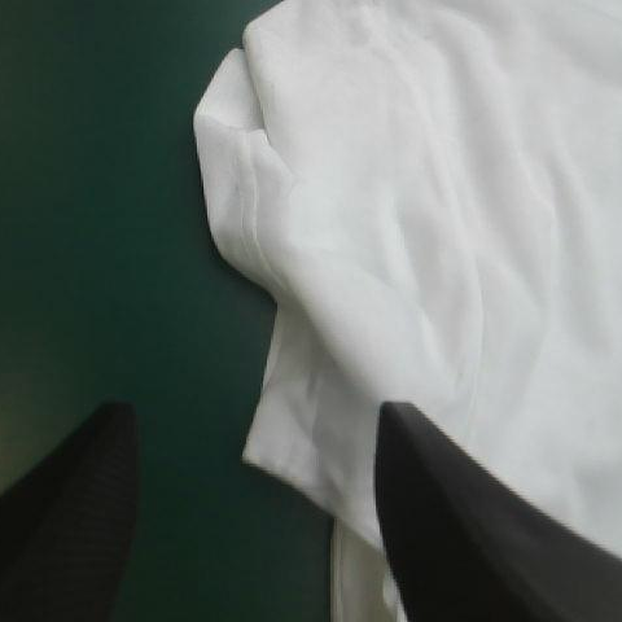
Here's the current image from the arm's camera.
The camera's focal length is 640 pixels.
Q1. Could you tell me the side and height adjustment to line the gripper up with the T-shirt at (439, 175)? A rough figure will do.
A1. right 7 cm, up 2 cm

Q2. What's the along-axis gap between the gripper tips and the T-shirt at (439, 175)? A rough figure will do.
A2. roughly 13 cm

